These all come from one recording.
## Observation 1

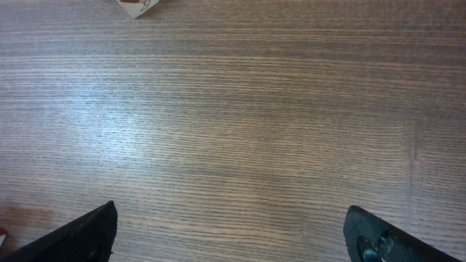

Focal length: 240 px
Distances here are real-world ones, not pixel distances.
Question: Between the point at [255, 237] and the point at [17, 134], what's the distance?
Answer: 23.3cm

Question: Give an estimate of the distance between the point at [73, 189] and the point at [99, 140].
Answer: 4.9cm

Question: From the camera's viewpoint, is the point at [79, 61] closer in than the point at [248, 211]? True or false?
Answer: false

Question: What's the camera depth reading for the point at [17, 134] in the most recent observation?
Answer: 21.7cm

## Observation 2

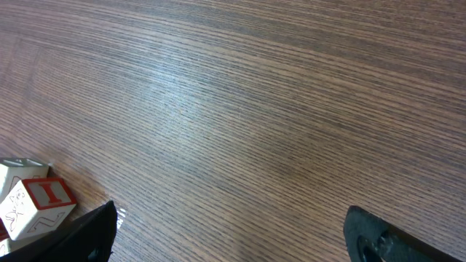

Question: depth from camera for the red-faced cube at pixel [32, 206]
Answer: 15.7cm

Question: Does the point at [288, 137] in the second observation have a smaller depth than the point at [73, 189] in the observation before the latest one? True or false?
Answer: true

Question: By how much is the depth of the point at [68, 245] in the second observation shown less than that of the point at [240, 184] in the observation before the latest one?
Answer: 12.1cm

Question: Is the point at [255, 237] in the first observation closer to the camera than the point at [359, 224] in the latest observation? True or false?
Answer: false

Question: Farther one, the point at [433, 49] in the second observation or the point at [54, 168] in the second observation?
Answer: the point at [54, 168] in the second observation

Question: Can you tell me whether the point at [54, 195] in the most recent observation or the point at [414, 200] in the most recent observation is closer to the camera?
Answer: the point at [414, 200] in the most recent observation

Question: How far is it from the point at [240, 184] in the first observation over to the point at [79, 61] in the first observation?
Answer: 18.4cm

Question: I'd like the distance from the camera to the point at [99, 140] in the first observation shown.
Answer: 20.6cm

